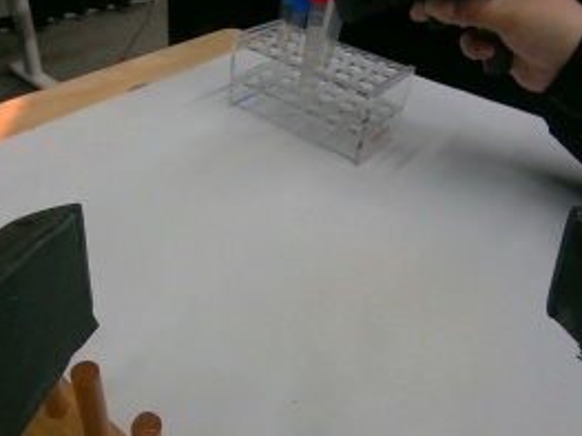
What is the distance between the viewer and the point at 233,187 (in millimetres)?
387

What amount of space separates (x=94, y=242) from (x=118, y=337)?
3.21 inches

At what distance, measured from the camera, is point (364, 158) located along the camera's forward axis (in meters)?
0.443

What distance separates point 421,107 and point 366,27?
0.642 meters

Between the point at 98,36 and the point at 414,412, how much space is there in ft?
7.684

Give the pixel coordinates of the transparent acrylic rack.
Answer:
(321, 91)

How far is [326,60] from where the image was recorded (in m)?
0.425

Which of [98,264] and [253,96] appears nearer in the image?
[98,264]

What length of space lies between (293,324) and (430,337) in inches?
3.32

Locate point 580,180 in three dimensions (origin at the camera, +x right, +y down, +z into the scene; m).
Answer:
(0.275, -0.036, 0.463)

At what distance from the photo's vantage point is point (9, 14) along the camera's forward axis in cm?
160.1

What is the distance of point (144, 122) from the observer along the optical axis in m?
0.445

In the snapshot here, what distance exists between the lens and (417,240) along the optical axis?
1.203 feet

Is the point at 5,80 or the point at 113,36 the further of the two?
the point at 113,36

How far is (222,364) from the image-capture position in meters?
0.264

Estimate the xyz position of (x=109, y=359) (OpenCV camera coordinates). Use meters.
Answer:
(-0.098, 0.076, 0.257)

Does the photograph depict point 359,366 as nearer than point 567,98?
Yes

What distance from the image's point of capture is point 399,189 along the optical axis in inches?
16.34
